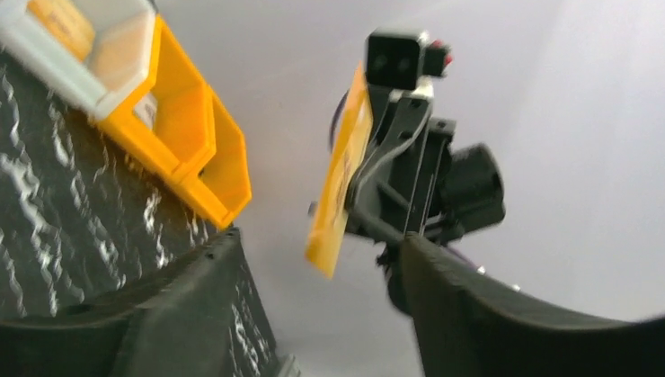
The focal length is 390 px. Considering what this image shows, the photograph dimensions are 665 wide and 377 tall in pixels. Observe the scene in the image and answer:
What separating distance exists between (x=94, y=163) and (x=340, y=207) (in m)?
0.33

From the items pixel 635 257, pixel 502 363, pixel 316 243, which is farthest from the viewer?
pixel 635 257

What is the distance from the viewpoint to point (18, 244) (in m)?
0.28

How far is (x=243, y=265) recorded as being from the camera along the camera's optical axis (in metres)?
0.67

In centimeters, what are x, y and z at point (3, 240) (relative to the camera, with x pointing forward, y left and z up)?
(27.0, 23.6, -3.7)

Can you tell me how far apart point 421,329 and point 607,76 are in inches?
27.57

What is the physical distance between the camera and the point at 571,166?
2.106 feet

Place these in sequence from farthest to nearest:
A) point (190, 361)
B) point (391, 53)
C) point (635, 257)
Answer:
point (635, 257)
point (391, 53)
point (190, 361)

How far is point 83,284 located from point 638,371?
1.246 ft

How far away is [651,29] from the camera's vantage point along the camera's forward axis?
0.62 metres

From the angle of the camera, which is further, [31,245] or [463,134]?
[463,134]

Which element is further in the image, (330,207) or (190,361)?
(330,207)

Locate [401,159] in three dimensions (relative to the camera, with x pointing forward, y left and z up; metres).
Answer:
(0.259, -0.045, 0.019)

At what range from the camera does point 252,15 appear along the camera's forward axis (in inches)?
28.45

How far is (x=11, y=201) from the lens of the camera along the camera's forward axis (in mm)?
287

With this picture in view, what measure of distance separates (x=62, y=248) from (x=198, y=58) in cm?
51.5

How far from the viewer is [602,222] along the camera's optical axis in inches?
24.97

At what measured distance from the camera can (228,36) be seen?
2.390 feet

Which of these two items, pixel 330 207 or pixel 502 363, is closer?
pixel 502 363

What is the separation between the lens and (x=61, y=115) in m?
0.37

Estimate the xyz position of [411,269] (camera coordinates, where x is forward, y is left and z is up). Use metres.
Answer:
(0.131, -0.026, -0.027)

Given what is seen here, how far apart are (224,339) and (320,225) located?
0.217 ft

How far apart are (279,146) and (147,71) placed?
0.32m
